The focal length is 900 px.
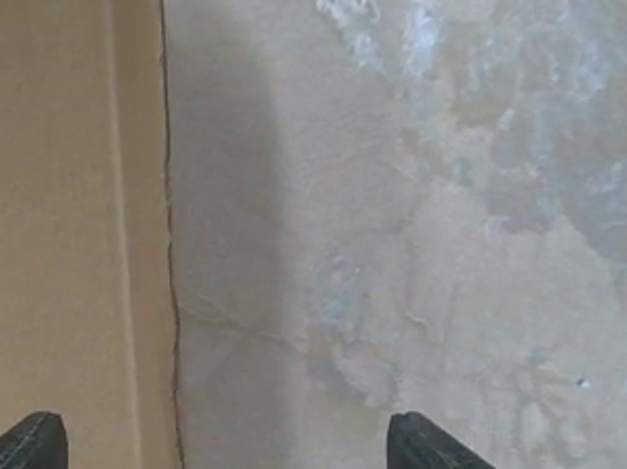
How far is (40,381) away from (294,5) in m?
0.13

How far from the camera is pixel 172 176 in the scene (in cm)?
25.5

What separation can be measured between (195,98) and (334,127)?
1.55 inches

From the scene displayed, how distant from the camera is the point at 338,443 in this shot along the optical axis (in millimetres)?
252

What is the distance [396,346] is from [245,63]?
8.9 centimetres

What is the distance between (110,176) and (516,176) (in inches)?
4.39

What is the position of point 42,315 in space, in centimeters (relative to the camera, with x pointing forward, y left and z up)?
(25.7, 8.0, -2.3)

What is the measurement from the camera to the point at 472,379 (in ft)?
0.82

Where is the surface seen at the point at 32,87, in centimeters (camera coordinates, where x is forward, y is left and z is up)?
(25.7, 8.1, 4.2)

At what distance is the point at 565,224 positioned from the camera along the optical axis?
0.816ft

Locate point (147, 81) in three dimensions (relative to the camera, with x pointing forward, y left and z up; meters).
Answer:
(0.253, 0.046, 0.042)

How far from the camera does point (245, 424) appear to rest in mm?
253

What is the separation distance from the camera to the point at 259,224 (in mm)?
254

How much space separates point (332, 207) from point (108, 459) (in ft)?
0.32

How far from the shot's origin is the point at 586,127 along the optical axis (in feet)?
0.81

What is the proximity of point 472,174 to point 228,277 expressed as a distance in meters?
0.07

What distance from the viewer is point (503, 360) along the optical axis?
249 millimetres

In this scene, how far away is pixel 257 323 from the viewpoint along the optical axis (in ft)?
0.83
